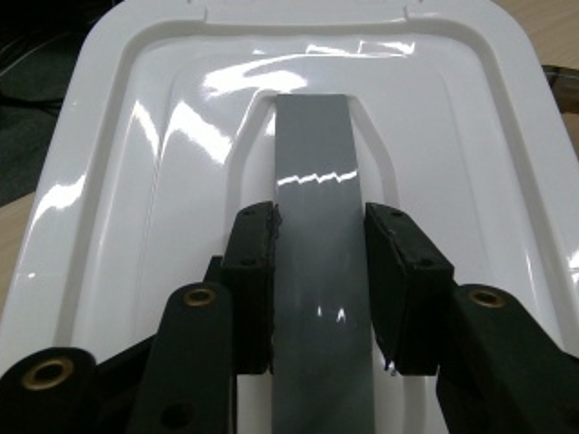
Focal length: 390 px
Operator: Point x=189, y=273 from the white lid @ x=127, y=181, distance?
Robot: Best guess: 1.5 in.
Operator: State how much farther from the camera the white lid @ x=127, y=181 is than point x=205, y=319.
Robot: My estimate is 2.1 in.
Operator: At what distance from the camera does point x=189, y=273 appear?
Robot: Estimated at 4.0 in.
Operator: Give me the range from the camera to point x=288, y=342.
Robot: Approximately 3.4 in.
